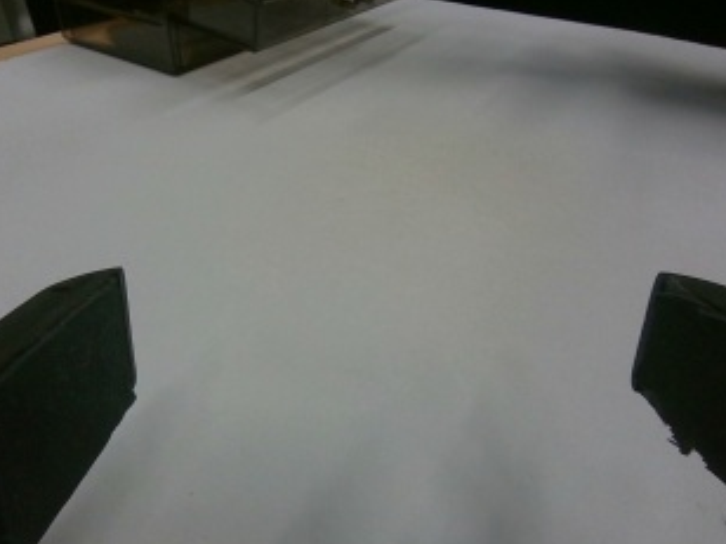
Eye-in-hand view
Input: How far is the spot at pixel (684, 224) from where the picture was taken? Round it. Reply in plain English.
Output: Around 26 cm.
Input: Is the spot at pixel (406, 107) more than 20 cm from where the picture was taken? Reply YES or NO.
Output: YES
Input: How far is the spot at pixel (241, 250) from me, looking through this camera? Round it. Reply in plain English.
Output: The depth is 22 cm.
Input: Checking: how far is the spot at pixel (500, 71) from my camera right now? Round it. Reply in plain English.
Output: I'd estimate 41 cm.
